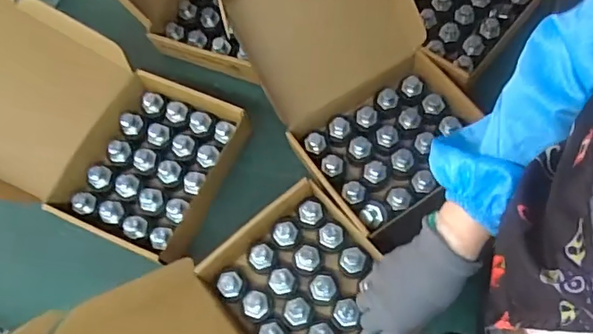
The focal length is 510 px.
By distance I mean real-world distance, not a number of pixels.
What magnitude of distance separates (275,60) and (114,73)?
0.23m

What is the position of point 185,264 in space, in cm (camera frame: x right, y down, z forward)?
(-11.1, 9.8, 53.1)

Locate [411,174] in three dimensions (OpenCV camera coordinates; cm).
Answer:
(14.9, 0.9, 64.5)

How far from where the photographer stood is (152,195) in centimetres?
64.9

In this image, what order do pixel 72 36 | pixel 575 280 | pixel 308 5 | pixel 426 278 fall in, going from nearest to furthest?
pixel 575 280
pixel 426 278
pixel 308 5
pixel 72 36

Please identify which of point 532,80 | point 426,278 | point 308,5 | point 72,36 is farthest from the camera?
point 72,36

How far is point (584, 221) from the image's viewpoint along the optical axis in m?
0.26

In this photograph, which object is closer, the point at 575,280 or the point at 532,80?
the point at 575,280

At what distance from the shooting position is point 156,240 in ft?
2.04

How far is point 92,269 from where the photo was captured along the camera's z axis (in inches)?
25.52

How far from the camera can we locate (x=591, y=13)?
35.7 cm

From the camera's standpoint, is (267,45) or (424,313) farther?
(267,45)

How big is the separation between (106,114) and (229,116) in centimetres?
16.5

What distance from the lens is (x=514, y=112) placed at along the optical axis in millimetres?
420

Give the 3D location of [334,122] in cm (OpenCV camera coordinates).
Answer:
(5.1, -5.9, 66.3)

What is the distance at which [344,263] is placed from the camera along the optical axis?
23.23 inches

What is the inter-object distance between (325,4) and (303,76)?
0.10 meters

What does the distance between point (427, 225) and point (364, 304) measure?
0.382ft

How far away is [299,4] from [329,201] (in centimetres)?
24.2

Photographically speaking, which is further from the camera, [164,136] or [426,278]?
[164,136]

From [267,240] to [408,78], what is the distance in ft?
0.94

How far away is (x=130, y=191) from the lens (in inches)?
26.31

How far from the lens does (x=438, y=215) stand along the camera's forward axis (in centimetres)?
47.2
